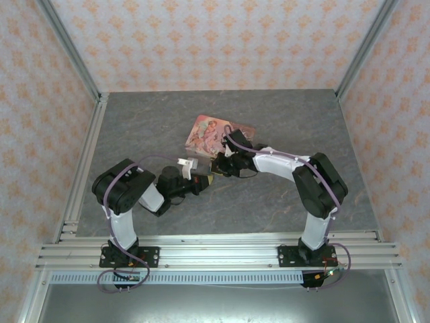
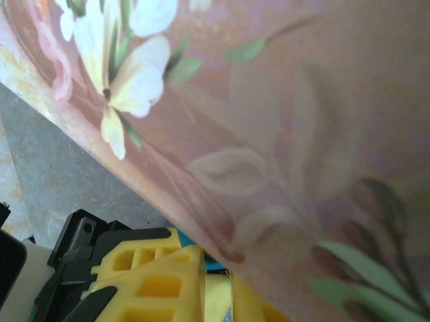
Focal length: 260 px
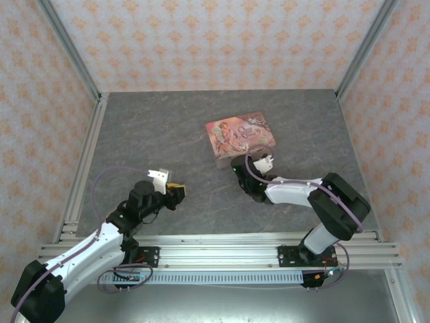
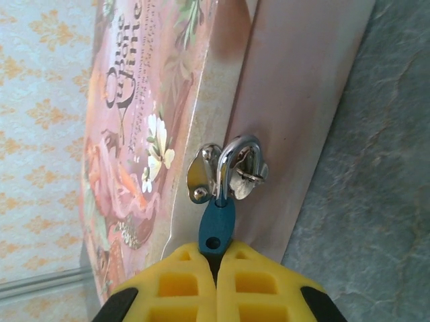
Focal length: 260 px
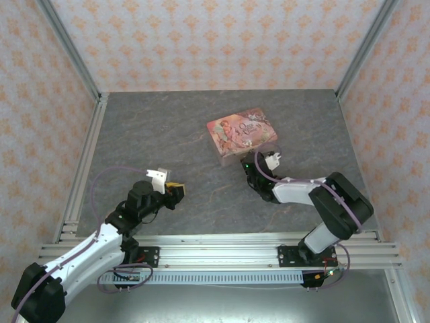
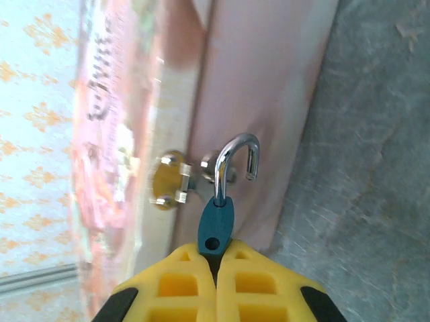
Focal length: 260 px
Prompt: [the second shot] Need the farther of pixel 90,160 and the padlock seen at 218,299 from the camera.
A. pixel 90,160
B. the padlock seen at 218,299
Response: A.

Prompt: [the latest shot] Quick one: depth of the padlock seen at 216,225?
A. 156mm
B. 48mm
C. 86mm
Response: C.

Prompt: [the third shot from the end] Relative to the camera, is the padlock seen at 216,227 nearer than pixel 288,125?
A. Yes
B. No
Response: A.

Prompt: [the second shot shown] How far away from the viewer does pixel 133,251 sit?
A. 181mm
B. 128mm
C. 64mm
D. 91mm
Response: B.

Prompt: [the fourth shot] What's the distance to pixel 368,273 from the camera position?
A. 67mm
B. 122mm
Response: B.

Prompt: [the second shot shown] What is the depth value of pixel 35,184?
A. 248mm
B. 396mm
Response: B.

